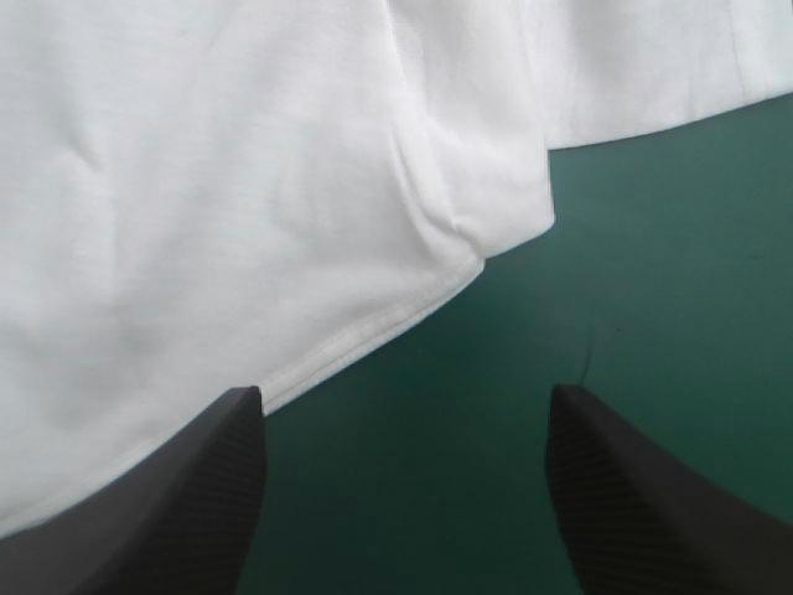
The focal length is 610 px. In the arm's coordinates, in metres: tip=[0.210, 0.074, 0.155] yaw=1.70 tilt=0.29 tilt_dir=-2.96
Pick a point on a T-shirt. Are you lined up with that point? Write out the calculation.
T-shirt: pixel (249, 186)
Where the gripper would land: (402, 349)
Error right in the picture ~ -0.048 m
Error up in the picture ~ 0.052 m
Picture right, in the arm's axes = (cos(yaw), sin(yaw)) = (cos(1.70), sin(1.70)) = (-0.129, 0.992)
Picture up, in the arm's axes = (-sin(yaw), cos(yaw)) = (-0.992, -0.129)
Move = error right * picture right + error up * picture up = -0.048 * (-0.129, 0.992) + 0.052 * (-0.992, -0.129) = (-0.045, -0.054) m
Target = tip + move = (0.210, 0.074) + (-0.045, -0.054) = (0.165, 0.020) m
Length of the move = sqrt((-0.045)**2 + (-0.054)**2) = 0.070 m
Lined up (within 0.02 m)? 0.070 >= 0.02, so no
